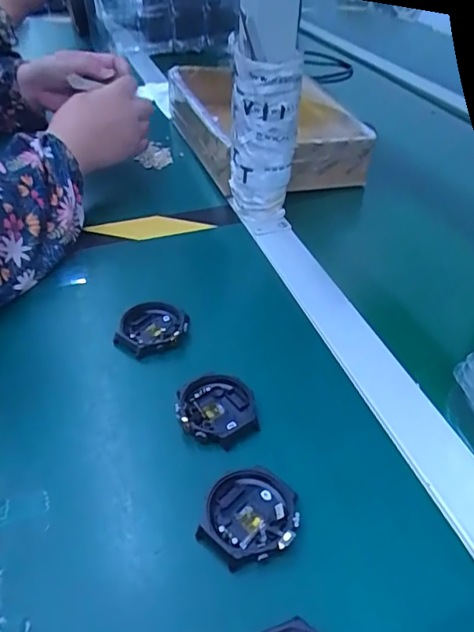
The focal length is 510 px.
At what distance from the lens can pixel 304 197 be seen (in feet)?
1.88

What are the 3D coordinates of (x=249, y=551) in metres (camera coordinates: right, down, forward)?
(0.006, 0.121, 0.259)

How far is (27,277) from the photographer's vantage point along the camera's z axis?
1.398 ft

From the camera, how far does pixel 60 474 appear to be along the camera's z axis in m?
0.30

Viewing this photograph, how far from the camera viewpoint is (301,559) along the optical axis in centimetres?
26.6

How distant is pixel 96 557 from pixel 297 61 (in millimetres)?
389

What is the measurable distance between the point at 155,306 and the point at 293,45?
24.7 centimetres

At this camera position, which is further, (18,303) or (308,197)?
(308,197)

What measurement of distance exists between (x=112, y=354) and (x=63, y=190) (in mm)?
180

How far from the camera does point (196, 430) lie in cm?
31.4

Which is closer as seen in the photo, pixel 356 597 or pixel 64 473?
pixel 356 597

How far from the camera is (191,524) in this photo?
0.27 metres

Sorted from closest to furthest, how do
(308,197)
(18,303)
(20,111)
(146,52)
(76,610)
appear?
(76,610)
(18,303)
(308,197)
(20,111)
(146,52)

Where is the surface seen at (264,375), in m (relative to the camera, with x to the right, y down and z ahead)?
(0.030, 0.063, 0.538)

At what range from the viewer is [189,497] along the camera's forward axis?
0.935ft

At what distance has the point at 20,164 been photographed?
17.98 inches

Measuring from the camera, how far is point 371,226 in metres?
0.65

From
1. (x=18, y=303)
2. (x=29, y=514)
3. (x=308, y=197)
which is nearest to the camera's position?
(x=29, y=514)

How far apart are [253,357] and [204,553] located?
0.28 metres

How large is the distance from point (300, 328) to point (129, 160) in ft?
0.91

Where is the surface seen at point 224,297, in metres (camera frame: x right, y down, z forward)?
(-0.013, -0.019, 0.520)

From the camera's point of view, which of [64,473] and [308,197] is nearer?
[64,473]

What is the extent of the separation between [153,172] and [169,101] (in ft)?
0.77
